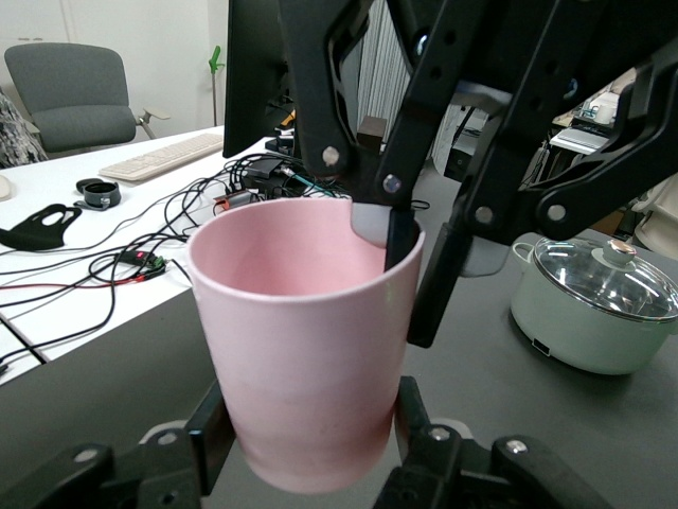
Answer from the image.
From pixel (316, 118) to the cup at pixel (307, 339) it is 6.5 centimetres.
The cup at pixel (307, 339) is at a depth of 9.7 centimetres.
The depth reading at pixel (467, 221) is 12.3 centimetres.
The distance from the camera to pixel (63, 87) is 174.1 centimetres.
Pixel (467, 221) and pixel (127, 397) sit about 55.6 centimetres from each other.
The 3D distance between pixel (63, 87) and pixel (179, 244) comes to 143.1 centimetres.
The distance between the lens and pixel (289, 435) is 11.6 centimetres.
